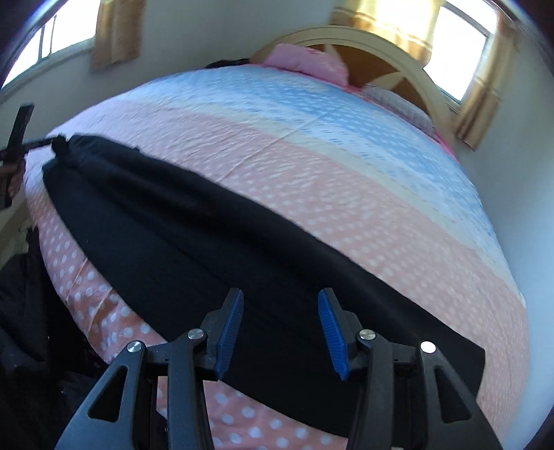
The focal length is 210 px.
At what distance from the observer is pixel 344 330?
77 millimetres

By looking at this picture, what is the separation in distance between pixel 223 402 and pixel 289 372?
0.06 meters

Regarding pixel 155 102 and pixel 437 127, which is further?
pixel 437 127

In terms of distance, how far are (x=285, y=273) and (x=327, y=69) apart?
56.48 inches

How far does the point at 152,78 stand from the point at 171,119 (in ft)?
4.78

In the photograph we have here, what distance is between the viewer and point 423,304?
0.679 feet

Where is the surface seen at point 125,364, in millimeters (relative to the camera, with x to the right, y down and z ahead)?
(-53, 44, 49)

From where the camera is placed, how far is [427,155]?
0.66 m

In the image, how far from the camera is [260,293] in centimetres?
17.9

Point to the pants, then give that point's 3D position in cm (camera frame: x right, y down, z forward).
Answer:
[207, 225], at (-7.5, -1.3, 21.4)

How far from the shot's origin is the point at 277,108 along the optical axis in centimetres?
52.4

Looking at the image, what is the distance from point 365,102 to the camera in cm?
96.6

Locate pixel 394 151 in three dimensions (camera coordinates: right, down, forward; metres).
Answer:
(0.348, -0.262, 0.537)

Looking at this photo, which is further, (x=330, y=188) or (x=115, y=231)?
(x=330, y=188)

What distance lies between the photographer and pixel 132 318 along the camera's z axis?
152 millimetres

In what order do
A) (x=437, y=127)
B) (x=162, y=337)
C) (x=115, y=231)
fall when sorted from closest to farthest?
(x=162, y=337) → (x=115, y=231) → (x=437, y=127)

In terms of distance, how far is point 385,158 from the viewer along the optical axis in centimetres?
47.4

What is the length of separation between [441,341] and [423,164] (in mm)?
623
